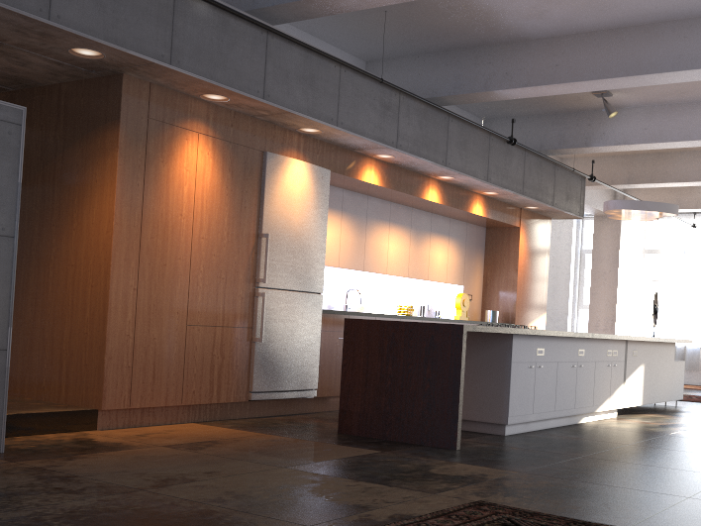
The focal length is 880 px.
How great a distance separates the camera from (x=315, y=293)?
879cm

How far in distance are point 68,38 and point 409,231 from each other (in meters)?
5.78

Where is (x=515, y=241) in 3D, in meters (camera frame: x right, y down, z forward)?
(2.37, -0.31, 12.52)

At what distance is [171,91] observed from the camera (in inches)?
286

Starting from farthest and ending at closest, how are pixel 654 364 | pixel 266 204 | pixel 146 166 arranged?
pixel 654 364 > pixel 266 204 > pixel 146 166

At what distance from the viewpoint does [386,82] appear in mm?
8684

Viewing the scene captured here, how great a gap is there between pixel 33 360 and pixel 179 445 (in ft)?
5.91

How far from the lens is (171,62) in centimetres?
663

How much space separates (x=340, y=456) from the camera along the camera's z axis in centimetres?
601

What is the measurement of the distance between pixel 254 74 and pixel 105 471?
142 inches

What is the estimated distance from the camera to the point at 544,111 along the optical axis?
12.0m

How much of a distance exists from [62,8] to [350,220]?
475cm

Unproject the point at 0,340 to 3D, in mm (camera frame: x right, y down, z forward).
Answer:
(-2136, 478, 5527)

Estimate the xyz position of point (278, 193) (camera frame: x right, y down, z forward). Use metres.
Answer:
(-0.66, -0.64, 8.24)

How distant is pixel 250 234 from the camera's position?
802 centimetres

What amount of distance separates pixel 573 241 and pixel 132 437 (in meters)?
15.7

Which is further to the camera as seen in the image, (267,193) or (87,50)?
(267,193)

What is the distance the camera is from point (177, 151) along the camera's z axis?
733cm

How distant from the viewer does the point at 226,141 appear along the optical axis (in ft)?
25.5

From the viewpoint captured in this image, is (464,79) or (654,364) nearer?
(464,79)

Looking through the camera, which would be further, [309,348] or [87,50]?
[309,348]

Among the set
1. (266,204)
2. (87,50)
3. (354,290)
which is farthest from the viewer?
(354,290)

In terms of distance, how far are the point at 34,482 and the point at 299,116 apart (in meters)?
4.22
